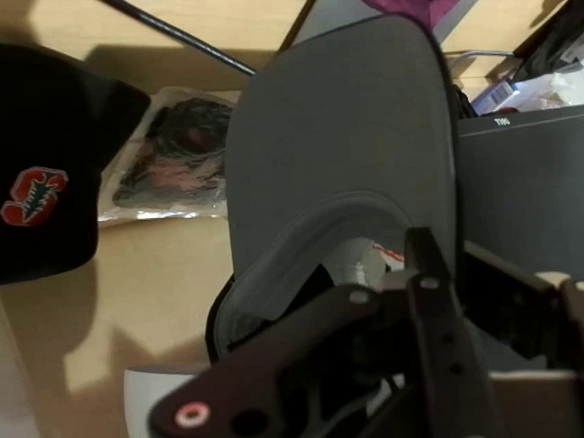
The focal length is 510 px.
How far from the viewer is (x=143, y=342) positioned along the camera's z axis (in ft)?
1.965

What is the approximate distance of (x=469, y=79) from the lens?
0.816 meters

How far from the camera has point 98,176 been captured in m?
0.453

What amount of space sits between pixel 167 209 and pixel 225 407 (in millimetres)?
563

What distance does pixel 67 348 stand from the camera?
56.3 centimetres

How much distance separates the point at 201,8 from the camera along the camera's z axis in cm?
41.0

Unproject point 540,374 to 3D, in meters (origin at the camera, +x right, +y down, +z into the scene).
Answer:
(0.048, 0.030, 0.093)

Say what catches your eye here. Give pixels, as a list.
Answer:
- black cable (149, 23)

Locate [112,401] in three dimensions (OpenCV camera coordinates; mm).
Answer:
(-185, 190, 555)

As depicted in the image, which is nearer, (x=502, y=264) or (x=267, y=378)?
(x=267, y=378)

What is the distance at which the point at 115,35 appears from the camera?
1.306 feet

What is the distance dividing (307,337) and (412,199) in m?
0.076

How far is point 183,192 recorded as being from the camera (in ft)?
1.940

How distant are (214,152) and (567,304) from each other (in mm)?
453

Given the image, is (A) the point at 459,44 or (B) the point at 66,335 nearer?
(B) the point at 66,335

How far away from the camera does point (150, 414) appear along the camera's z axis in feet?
0.291

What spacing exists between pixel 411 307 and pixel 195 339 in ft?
1.797

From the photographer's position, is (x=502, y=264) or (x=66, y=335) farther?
(x=66, y=335)
